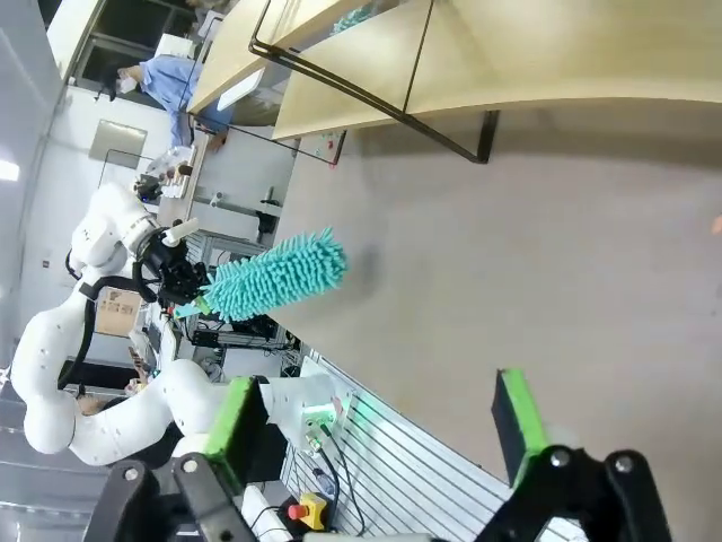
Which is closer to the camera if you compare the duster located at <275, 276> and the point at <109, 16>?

The duster located at <275, 276>

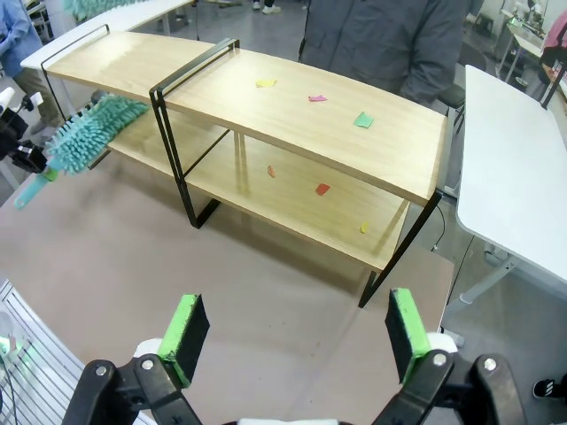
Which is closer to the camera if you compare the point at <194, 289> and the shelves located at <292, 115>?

The shelves located at <292, 115>

